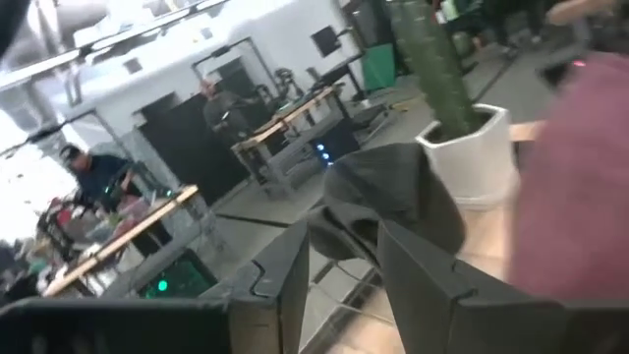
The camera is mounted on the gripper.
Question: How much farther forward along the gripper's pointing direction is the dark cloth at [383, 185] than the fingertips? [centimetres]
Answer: 34.0 cm

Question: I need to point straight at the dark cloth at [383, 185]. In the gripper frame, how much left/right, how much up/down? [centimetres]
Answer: Right: 8.7 cm and down: 11.1 cm

